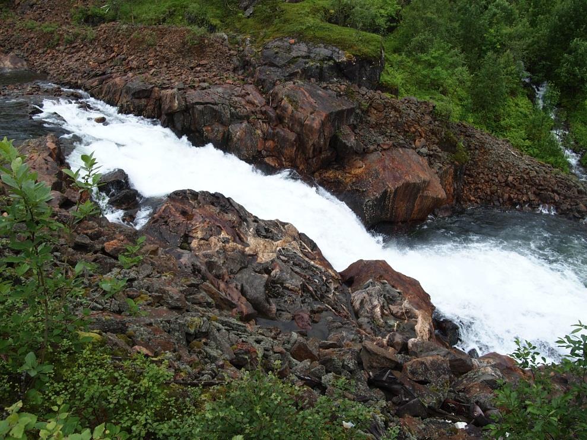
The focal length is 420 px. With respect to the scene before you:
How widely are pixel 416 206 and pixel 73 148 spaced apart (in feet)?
45.0

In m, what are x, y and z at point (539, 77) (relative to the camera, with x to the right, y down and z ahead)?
(18.71, -10.80, 31.59)

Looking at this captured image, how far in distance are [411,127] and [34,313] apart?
19207 millimetres

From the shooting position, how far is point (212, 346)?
257 inches

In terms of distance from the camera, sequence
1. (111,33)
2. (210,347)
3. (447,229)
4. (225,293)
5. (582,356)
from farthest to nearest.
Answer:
(111,33) > (447,229) > (225,293) > (210,347) > (582,356)

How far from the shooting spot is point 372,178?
17531 millimetres

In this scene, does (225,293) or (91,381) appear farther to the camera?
(225,293)

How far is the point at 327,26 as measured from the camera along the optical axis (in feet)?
75.5

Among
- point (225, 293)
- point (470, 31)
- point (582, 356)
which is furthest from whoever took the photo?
point (470, 31)

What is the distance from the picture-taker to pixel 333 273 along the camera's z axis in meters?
12.9

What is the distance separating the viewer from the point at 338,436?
409 cm

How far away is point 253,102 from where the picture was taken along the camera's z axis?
59.8ft

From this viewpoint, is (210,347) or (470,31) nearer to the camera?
(210,347)

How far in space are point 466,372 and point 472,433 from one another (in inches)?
95.6

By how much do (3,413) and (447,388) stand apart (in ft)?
23.0

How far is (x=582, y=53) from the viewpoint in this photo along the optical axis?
94.2 ft

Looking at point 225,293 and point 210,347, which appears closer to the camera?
point 210,347

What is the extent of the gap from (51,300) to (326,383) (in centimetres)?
411

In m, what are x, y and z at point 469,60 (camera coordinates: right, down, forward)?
(12.48, -11.37, 29.55)

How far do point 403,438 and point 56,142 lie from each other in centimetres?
1255

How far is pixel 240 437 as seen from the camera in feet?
8.02

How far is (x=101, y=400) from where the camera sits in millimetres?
3527

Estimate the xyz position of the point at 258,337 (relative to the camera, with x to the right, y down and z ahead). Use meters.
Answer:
(-0.66, 2.21, 7.82)
